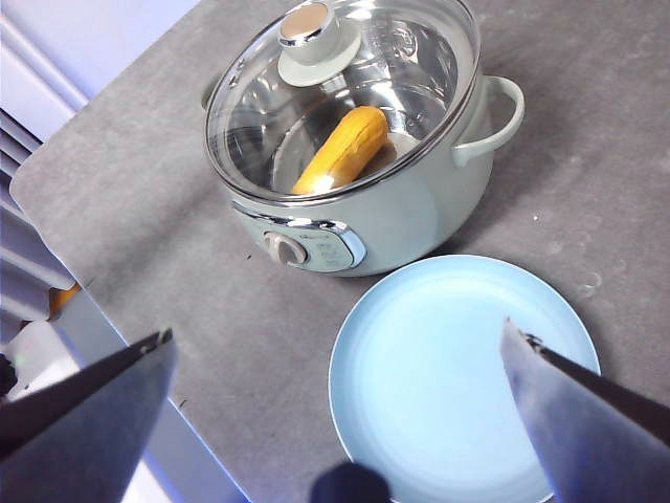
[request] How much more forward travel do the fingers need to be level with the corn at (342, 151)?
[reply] About 0.311 meters
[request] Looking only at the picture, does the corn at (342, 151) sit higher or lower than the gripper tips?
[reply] Higher
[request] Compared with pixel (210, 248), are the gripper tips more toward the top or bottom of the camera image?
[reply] Bottom
